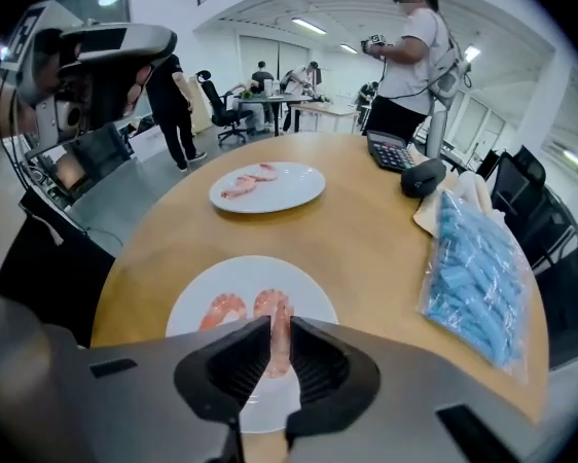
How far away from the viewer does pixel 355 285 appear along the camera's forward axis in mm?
149

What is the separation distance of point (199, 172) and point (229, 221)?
17.4 centimetres

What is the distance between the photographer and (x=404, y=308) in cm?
13.1

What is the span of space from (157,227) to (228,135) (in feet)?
9.203

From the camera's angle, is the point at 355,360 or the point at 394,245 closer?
the point at 355,360

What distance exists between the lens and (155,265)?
0.152 m

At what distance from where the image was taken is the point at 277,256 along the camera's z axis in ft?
0.551

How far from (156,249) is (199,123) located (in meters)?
3.757

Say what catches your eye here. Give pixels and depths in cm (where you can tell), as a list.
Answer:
- shrimp [276, 305]: 13.0 cm
- clear bag [476, 274]

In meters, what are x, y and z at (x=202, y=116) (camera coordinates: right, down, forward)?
(-1.780, -2.426, 2.587)

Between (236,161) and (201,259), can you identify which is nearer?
(201,259)

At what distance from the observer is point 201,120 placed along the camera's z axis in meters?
2.617

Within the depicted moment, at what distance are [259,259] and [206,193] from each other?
0.164m

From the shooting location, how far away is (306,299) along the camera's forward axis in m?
0.132

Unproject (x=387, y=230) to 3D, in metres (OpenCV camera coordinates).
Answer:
(0.136, -0.002, 0.196)

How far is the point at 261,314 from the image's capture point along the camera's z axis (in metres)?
0.125

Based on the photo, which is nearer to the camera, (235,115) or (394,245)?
(394,245)

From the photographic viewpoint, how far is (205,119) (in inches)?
105.61
